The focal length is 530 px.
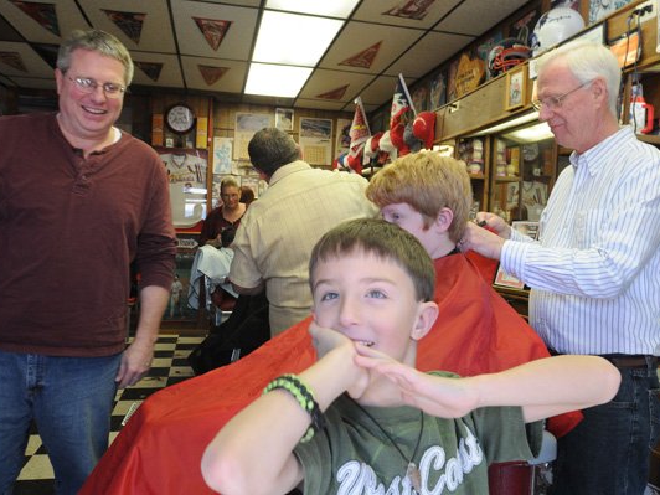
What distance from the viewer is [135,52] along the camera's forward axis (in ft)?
17.2

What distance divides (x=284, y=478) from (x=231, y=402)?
37 cm

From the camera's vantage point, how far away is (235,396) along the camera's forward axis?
1.13 meters

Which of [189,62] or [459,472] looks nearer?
[459,472]

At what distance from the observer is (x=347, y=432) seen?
2.90ft

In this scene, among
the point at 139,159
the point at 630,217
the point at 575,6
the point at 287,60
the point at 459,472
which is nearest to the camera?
the point at 459,472

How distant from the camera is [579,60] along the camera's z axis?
1.60 m

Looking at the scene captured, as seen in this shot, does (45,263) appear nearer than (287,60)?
Yes

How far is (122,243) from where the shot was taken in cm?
163

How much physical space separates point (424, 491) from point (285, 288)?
5.29ft

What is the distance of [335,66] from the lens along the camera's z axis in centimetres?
536

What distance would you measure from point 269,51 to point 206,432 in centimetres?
455

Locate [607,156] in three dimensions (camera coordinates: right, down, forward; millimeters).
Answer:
(824, -269, 1579)

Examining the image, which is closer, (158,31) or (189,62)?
(158,31)

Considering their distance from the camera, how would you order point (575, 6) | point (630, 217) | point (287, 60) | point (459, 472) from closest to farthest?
point (459, 472) → point (630, 217) → point (575, 6) → point (287, 60)

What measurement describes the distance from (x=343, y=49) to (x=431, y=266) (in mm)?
4230

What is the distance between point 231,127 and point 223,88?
0.71 m

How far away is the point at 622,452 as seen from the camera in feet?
4.75

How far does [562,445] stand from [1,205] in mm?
1741

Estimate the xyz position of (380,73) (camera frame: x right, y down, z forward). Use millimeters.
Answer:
(523, -1803, 5538)

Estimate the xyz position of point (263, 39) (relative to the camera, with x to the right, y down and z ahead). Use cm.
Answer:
(-58, -183, 470)

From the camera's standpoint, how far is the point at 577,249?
148 cm

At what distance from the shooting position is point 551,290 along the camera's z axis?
1.54m
